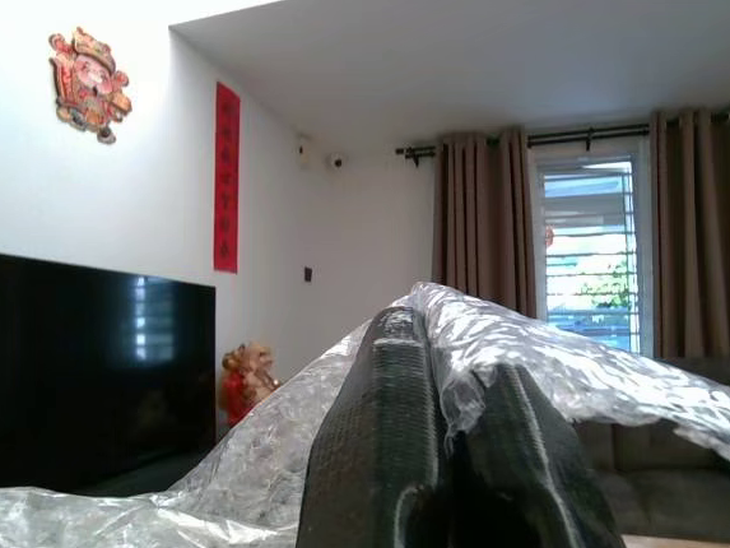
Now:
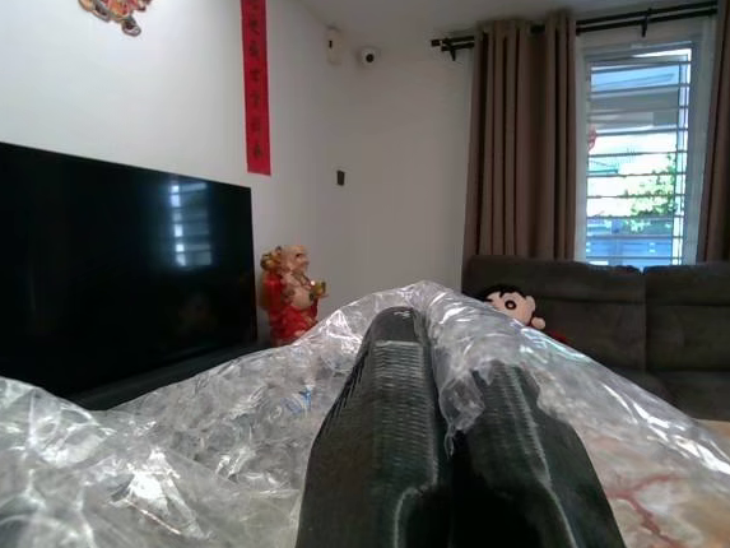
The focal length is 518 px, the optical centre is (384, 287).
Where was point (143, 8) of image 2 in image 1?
[120, 119]
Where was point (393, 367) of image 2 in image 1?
on the gripper
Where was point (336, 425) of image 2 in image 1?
on the gripper
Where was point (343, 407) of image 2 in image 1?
on the gripper
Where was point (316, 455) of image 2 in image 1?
on the gripper
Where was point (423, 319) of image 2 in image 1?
on the gripper
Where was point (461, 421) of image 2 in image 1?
on the gripper
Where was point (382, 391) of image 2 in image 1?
on the gripper
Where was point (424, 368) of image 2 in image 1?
on the gripper
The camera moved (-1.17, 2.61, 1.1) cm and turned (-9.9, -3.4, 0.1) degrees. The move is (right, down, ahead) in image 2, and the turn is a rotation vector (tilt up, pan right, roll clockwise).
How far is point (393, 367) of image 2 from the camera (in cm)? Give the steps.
Match in image 1: it moves with the camera, so can't triangulate
Depth by eye ≈ 6.9 cm
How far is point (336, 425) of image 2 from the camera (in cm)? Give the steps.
Match in image 1: it moves with the camera, so can't triangulate
Depth by eye ≈ 6.5 cm
